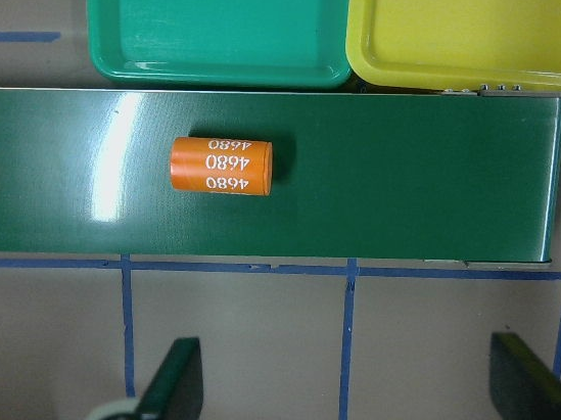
Is the marked orange cylinder rightward of where the gripper currently is? Yes or no?
Answer: No
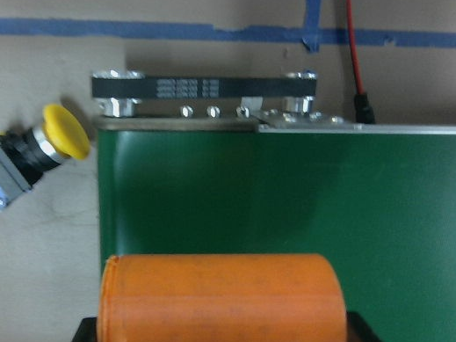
Is the plain orange cylinder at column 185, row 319 rightward of where the gripper currently is? Yes or no?
Answer: No
